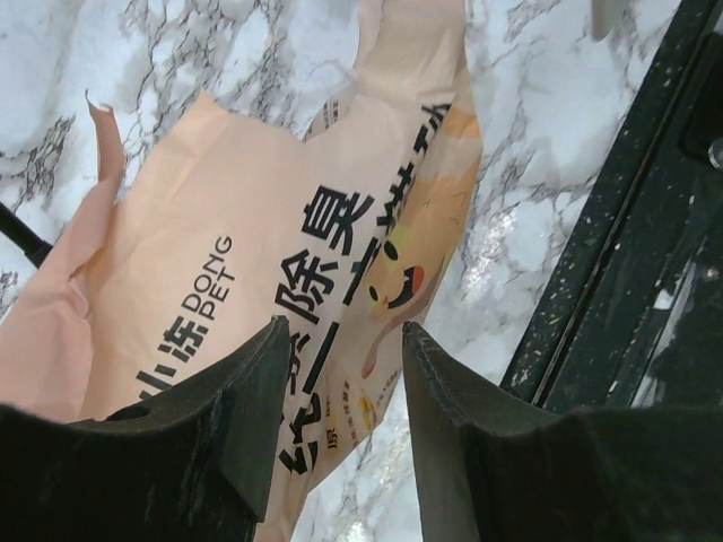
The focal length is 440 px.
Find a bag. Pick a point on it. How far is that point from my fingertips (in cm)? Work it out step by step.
Where the fingertips would meet: pixel (345, 332), depth ≈ 14.9 cm
Bag: pixel (246, 223), depth ≈ 16.8 cm
Ahead = object depth − fingertip depth = 16.8 − 14.9 = 1.9 cm
Right of the fingertips ≈ -3.8 cm
Down from the fingertips ≈ -3.9 cm
Distance = √(ahead² + right² + down²) = √(1.9² + (-3.8)² + (-3.9)²) = 5.8 cm
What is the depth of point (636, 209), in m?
0.351
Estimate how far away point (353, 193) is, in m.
0.157
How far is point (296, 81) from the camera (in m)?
0.341
